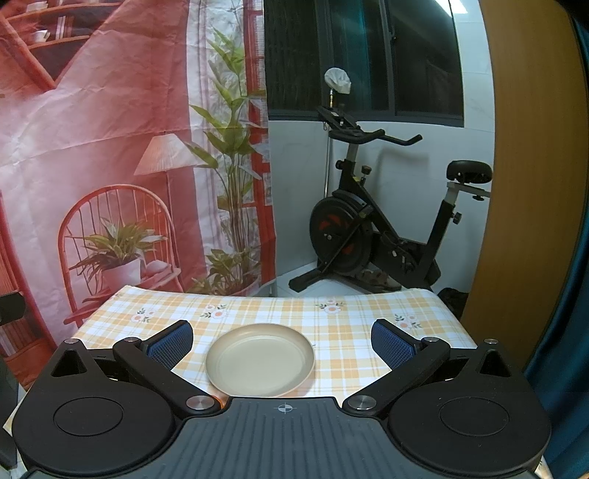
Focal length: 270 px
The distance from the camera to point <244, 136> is 1.022 m.
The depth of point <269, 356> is 0.494 m.
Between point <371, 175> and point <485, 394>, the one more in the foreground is point <485, 394>.
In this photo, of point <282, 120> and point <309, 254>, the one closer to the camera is point <282, 120>.
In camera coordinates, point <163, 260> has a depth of 0.898 m.
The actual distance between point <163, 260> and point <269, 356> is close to 0.587 m.
